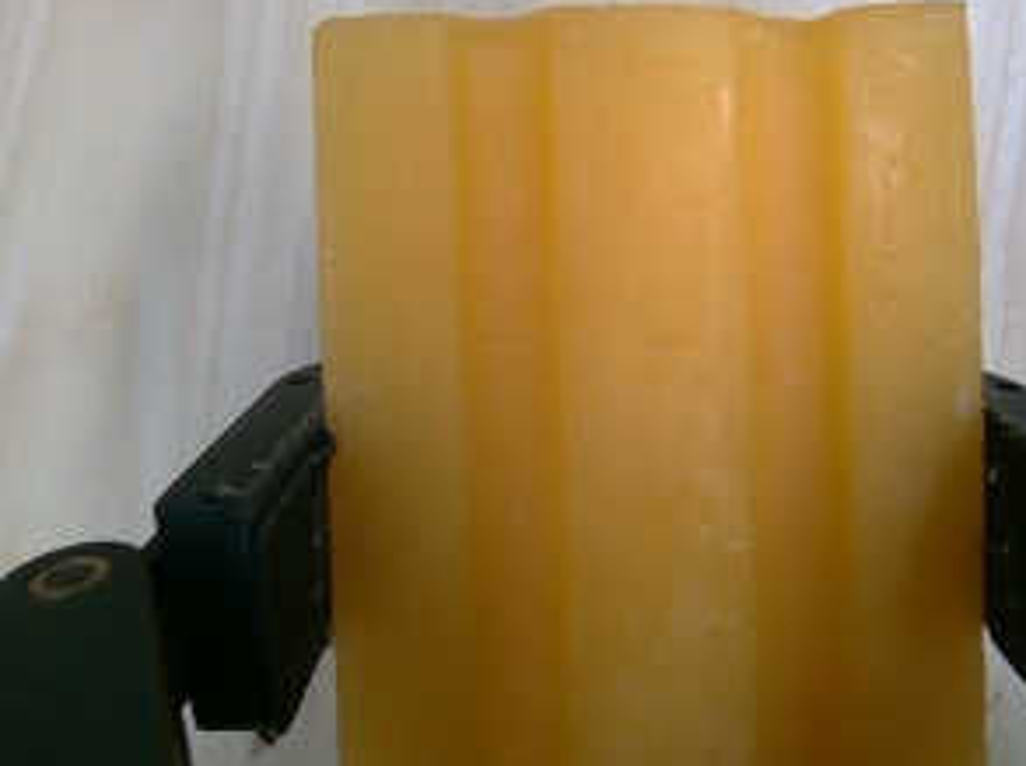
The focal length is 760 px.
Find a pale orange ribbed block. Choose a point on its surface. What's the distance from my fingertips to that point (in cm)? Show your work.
Where the fingertips would meet: pixel (639, 407), depth ≈ 11.4 cm
Pale orange ribbed block: pixel (653, 355), depth ≈ 7.3 cm
Ahead = object depth - fingertip depth = 7.3 - 11.4 = -4.1 cm
Right of the fingertips ≈ -0.2 cm
Down from the fingertips ≈ -0.8 cm
Straight-line distance = √(ahead² + right² + down²) = √((-4.1)² + (-0.2)² + (-0.8)²) = 4.2 cm
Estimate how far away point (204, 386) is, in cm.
14.2
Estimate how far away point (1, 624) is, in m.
0.058
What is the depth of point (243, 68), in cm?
14.2
